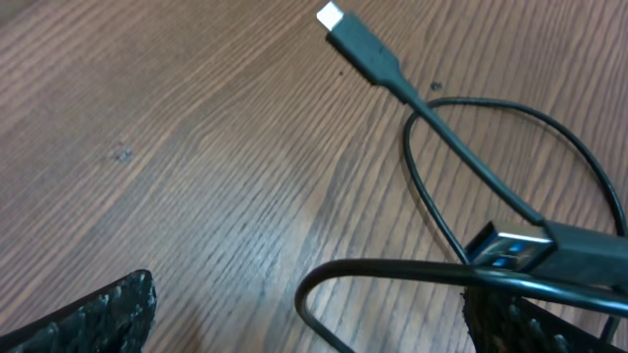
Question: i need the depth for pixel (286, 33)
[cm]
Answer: Roughly 25.5 centimeters.

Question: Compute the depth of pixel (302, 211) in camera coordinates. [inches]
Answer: Roughly 7.8 inches.

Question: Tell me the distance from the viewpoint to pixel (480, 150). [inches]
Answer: Roughly 9.1 inches.

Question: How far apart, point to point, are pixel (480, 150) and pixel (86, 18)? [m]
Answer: Roughly 0.310 meters.

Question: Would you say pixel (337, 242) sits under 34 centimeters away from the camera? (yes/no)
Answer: Yes.

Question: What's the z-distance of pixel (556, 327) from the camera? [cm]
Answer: Roughly 6.4 centimeters.

